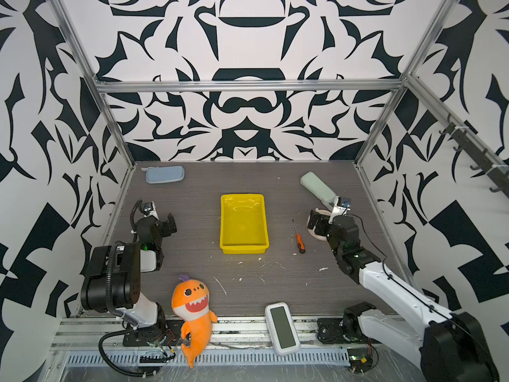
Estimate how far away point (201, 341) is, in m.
0.70
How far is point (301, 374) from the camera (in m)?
0.69
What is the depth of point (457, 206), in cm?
72.9
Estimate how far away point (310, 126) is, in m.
1.13
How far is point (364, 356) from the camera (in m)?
0.72
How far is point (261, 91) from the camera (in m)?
0.99
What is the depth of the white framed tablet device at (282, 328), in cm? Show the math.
Physical size: about 8.3 cm
Edge pixels: (268, 332), (295, 324)
Apparent size = sqrt((295 - 268)^2 + (332 - 324)^2) = 28 px
Focal length: about 240 px
Depth = focal length * physical size / apparent size = 240 * 8.3 / 28 = 71.1 cm
